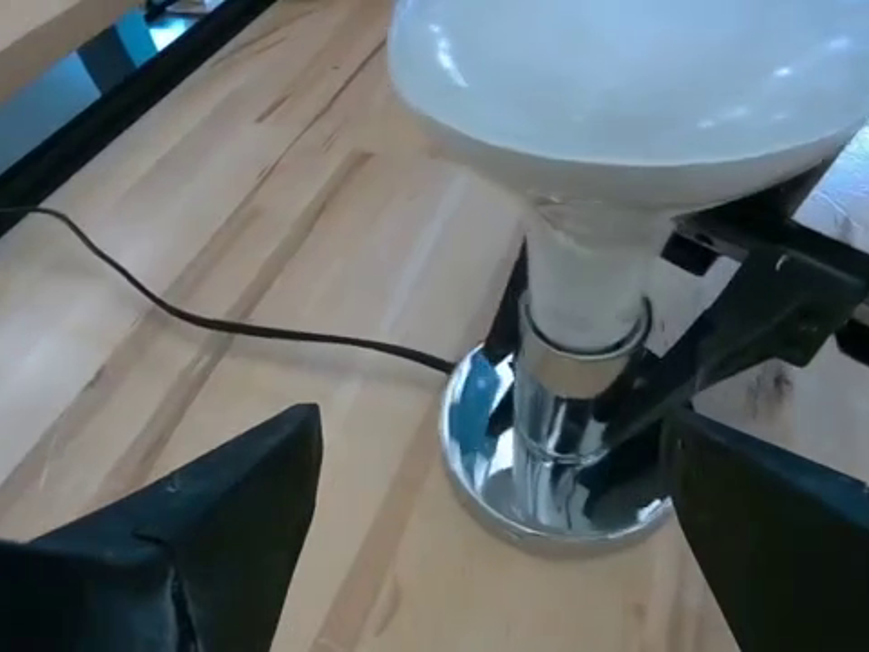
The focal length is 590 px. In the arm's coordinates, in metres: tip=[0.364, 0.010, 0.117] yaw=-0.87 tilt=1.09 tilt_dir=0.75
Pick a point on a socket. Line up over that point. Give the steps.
Socket: pixel (554, 421)
Where the gripper would land: (485, 630)
Gap right in the image: about 0.028 m
Gap up in the image: about 0.053 m
Image right, in the arm's axes = (cos(yaw), sin(yaw)) = (cos(-0.87), sin(-0.87)) = (0.645, -0.764)
Image up, in the arm's axes = (-sin(yaw), cos(yaw)) = (0.764, 0.645)
Move = gap right * image right + gap up * image up = 0.028 * (0.645, -0.764) + 0.053 * (0.764, 0.645) = (0.059, 0.013) m
Target = tip + move = (0.364, 0.010) + (0.059, 0.013) = (0.423, 0.023) m
Length of the move = sqrt(0.059^2 + 0.013^2) = 0.060 m
Lined up to begin with (within 0.02 m)? 0.060 >= 0.02, so no
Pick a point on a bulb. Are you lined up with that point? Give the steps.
Bulb: pixel (634, 109)
Where the gripper would land: (485, 630)
Gap right in the image: about 0.033 m
Gap up in the image: about 0.043 m
Image right, in the arm's axes = (cos(yaw), sin(yaw)) = (cos(-0.87), sin(-0.87)) = (0.645, -0.764)
Image up, in the arm's axes = (-sin(yaw), cos(yaw)) = (0.764, 0.645)
Move = gap right * image right + gap up * image up = 0.033 * (0.645, -0.764) + 0.043 * (0.764, 0.645) = (0.054, 0.003) m
Target = tip + move = (0.364, 0.010) + (0.054, 0.003) = (0.418, 0.013) m
Length of the move = sqrt(0.054^2 + 0.003^2) = 0.054 m
Lined up (within 0.02 m)? 0.054 >= 0.02, so no
